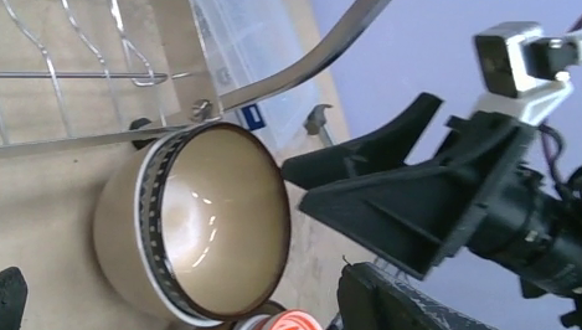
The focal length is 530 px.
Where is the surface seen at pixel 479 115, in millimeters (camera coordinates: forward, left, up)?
(325, -107, 28)

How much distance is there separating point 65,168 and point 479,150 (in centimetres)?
23.1

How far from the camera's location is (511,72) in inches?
12.72

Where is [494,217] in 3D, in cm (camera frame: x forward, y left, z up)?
(30.1, -10.7, -2.9)

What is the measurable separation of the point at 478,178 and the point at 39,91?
9.79 inches

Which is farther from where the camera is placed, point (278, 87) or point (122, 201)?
point (278, 87)

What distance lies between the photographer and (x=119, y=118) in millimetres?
353

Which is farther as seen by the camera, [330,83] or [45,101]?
[330,83]

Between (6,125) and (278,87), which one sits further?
(278,87)

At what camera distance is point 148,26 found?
0.408m

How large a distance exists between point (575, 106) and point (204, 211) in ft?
1.743

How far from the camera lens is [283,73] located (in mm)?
316

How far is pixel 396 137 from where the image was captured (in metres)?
0.379

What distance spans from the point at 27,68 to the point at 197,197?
0.428 feet

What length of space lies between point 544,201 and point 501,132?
0.164 ft

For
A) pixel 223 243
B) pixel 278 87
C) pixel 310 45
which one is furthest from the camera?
pixel 310 45

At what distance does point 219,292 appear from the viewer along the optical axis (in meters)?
0.311

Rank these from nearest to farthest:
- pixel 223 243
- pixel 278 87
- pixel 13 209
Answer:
1. pixel 13 209
2. pixel 278 87
3. pixel 223 243

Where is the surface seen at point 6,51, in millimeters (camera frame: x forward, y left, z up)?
(285, 161, 65)

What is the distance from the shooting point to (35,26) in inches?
12.11

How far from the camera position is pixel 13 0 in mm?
297

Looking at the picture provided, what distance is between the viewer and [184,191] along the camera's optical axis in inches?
13.23

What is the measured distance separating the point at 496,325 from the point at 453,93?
0.340m
